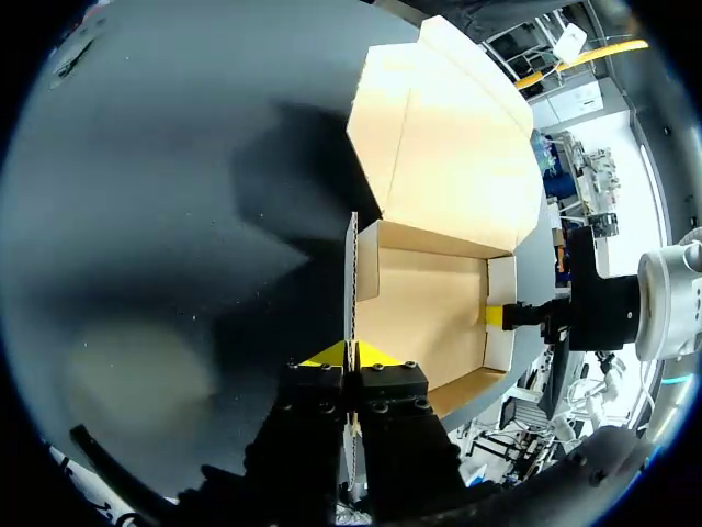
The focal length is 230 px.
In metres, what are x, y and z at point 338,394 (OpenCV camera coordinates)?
(-0.005, 0.047, 0.069)

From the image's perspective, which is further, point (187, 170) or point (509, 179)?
point (509, 179)

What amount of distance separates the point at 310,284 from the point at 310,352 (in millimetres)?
46

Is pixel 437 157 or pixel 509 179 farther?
pixel 509 179

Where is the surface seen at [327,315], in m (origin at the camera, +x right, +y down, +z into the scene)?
(-0.017, 0.039, 0.152)

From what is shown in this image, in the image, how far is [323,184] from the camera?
0.520 ft

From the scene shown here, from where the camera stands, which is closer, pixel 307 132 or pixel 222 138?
pixel 222 138

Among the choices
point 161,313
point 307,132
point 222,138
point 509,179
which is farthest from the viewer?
point 509,179

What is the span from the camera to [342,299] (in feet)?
0.518

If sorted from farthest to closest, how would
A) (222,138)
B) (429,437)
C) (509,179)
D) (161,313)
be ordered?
(509,179) > (222,138) > (161,313) > (429,437)

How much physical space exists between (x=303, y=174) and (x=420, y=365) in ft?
0.604

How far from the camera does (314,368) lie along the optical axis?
8.1cm

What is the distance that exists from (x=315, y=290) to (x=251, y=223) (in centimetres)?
6.0

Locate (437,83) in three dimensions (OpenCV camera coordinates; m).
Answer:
(0.056, -0.115, 0.114)

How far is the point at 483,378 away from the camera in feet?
0.670

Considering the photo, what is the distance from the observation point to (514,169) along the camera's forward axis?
177mm

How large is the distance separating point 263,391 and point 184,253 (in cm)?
10.0

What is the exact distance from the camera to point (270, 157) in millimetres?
141

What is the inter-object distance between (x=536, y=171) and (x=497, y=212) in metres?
0.110

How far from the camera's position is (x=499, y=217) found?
18.4 cm

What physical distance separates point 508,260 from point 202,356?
0.296 m

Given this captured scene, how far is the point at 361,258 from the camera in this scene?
142 mm

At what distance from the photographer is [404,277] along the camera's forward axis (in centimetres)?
18.4
